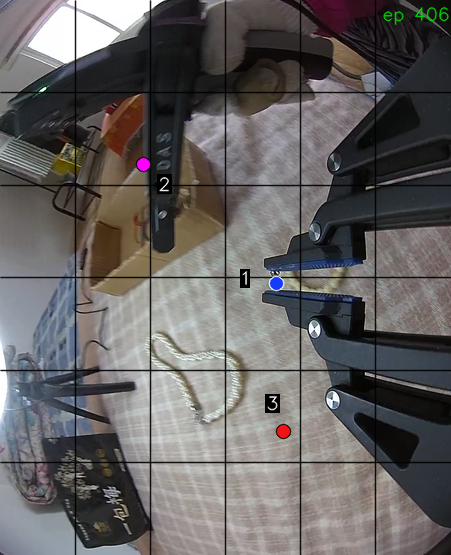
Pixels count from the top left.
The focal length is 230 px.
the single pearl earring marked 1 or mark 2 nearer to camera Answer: The single pearl earring marked 1
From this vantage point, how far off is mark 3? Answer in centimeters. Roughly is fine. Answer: Roughly 18 centimeters
